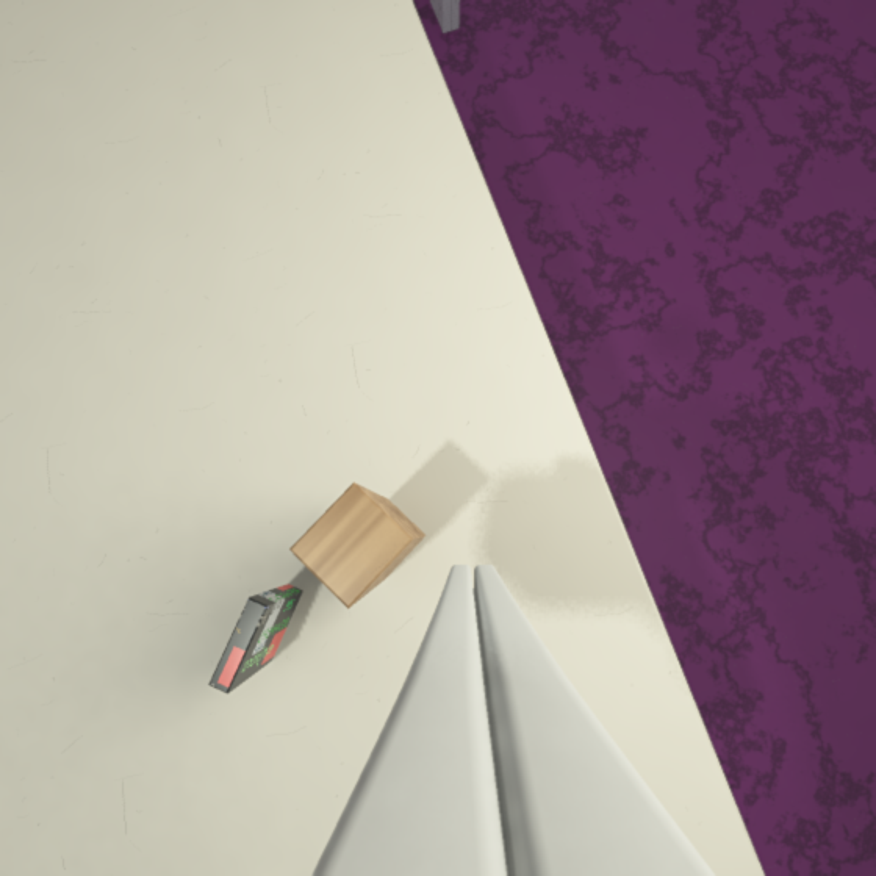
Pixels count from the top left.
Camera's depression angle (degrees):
80 deg
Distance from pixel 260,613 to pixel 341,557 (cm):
7.4 cm
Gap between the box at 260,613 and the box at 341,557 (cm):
3.5 cm
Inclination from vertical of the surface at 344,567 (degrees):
90 deg
